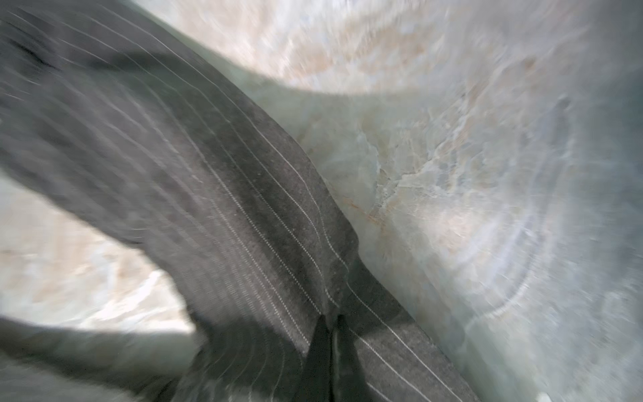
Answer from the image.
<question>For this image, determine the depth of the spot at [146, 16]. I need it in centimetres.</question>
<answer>18 centimetres.</answer>
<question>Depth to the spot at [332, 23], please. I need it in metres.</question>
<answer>0.17 metres.</answer>
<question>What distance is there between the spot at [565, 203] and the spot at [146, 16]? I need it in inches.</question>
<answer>13 inches.</answer>
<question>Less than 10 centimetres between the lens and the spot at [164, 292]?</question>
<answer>No.</answer>
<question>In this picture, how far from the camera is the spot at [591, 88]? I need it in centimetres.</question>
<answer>14 centimetres.</answer>
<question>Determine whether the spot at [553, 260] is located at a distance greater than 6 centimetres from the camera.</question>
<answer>Yes.</answer>
